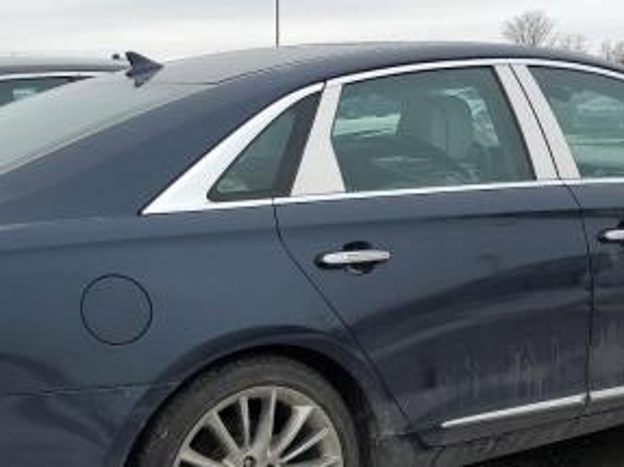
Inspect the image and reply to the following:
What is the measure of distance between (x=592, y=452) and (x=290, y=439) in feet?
5.79

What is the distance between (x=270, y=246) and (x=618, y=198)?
4.60 feet

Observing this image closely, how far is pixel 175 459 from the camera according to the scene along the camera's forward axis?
2.97 metres

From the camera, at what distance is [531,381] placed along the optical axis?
369 centimetres

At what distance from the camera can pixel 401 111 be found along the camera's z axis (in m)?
3.65

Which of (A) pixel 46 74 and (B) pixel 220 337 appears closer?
(B) pixel 220 337

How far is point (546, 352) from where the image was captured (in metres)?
3.71

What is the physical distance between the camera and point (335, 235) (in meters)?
3.26

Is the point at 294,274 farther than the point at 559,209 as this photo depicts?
No

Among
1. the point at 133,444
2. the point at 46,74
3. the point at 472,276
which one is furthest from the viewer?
the point at 46,74

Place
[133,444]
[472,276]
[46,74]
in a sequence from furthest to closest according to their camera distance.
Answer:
[46,74]
[472,276]
[133,444]

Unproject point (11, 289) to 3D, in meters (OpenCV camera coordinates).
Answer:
(-0.71, 0.13, 2.79)

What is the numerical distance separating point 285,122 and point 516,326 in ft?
3.13

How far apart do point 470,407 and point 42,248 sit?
4.64 ft

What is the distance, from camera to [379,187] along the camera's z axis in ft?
11.3

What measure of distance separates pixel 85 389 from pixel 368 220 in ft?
3.16

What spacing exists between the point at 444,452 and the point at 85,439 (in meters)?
1.20

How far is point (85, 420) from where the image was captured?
2840mm

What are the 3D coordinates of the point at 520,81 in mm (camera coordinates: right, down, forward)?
(682, -493, 3921)

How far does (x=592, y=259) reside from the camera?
3.82 metres

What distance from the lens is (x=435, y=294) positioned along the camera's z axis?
11.2 feet

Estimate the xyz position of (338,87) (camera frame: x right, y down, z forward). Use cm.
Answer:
(8, -42, 350)

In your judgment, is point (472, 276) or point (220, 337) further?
point (472, 276)
